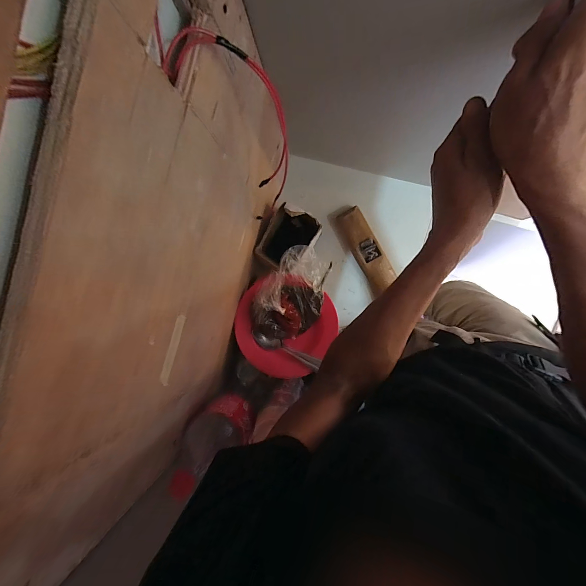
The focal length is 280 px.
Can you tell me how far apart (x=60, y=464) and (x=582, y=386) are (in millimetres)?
460

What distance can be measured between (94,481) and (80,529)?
53 mm

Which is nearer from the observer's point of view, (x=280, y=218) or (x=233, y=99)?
(x=233, y=99)

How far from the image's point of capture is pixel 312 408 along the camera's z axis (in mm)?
325

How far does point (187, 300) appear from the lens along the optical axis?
0.37m

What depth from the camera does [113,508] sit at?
0.34m

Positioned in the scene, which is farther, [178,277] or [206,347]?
[206,347]

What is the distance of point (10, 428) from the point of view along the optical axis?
193mm

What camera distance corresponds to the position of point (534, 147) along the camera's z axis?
233 millimetres

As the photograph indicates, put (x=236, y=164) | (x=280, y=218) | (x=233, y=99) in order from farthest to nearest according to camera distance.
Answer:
(x=280, y=218), (x=236, y=164), (x=233, y=99)

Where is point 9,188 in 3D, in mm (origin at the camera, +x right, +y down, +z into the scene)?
(-158, -58, 156)

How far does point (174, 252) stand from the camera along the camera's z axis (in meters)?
0.31

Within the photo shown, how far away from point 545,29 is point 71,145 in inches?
14.23

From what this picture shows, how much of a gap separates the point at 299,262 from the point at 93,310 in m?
0.38

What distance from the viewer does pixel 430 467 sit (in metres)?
0.25

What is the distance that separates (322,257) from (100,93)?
1.663 ft

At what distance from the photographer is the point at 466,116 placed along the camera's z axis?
0.29 m

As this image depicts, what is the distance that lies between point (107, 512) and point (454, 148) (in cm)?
56.6

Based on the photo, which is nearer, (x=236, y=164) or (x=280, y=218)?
(x=236, y=164)

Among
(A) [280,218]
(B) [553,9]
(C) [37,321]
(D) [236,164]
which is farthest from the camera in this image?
(A) [280,218]

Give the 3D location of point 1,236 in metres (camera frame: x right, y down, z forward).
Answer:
(-0.166, -0.032, 0.159)

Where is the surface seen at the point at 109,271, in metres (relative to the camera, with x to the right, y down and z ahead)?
(-0.151, -0.018, 0.231)

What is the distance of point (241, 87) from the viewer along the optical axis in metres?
0.36
